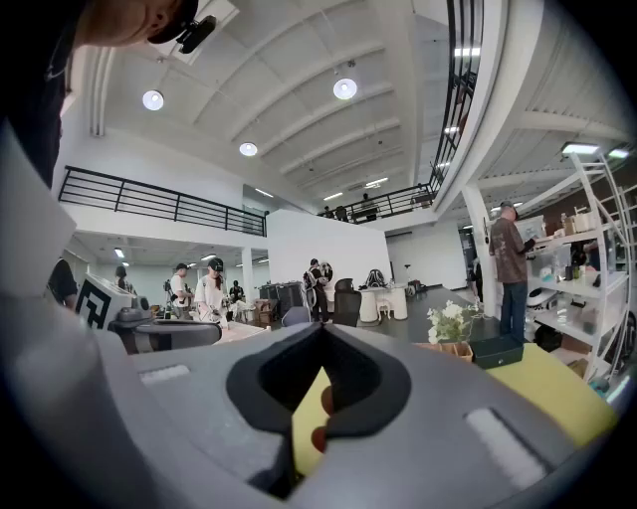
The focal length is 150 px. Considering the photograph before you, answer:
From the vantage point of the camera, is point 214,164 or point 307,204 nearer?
point 214,164

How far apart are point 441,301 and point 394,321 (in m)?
1.66

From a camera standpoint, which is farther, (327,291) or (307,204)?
(307,204)

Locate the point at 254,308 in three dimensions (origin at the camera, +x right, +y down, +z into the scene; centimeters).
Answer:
(-183.5, 159.3, 371.1)

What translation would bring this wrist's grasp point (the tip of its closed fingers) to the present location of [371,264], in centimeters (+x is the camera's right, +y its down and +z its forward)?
(118.0, 30.2, 333.4)

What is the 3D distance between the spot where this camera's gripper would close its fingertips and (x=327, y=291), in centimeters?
382.3

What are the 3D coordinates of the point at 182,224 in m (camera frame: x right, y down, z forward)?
(-3.444, -0.638, 2.896)

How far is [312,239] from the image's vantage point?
4.18m

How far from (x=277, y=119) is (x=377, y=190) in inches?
182.99

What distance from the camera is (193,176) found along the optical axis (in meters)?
3.16

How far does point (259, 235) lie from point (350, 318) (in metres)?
4.43

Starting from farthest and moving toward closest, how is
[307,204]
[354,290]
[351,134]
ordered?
[307,204] → [351,134] → [354,290]

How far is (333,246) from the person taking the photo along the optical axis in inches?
153.22

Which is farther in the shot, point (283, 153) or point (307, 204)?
point (307, 204)

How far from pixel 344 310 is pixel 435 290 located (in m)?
4.68

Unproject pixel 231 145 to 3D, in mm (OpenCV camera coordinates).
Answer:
(-3072, -3541, 4026)

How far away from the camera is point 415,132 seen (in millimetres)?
3141

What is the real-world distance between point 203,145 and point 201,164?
0.64 metres

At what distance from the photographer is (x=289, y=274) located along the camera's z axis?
4325 mm

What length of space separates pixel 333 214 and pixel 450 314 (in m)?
5.69

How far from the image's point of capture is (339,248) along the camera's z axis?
12.517 feet

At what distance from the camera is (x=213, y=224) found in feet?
12.13

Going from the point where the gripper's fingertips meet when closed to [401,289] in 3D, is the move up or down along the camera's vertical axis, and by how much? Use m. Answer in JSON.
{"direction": "down", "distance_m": 0.786}

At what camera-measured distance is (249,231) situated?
185.56 inches

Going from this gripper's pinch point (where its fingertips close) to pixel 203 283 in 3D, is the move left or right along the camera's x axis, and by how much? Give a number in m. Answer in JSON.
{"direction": "left", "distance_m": 1.555}

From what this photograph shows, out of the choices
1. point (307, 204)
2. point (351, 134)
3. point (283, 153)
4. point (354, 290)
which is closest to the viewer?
point (354, 290)

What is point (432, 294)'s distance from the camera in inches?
158.67
